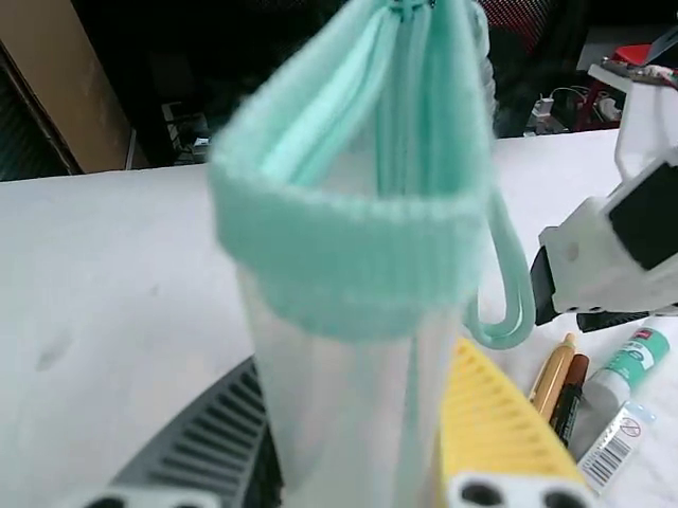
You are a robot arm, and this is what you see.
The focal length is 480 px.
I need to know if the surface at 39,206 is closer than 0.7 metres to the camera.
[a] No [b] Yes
[b] Yes
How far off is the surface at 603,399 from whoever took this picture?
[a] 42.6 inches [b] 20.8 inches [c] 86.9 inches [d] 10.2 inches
[d] 10.2 inches
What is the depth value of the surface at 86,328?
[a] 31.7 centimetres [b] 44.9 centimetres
[a] 31.7 centimetres
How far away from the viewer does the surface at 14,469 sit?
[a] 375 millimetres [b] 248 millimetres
[b] 248 millimetres
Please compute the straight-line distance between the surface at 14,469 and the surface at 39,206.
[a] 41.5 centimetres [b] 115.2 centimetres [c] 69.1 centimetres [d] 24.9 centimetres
[d] 24.9 centimetres
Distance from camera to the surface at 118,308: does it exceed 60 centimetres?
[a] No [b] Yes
[a] No
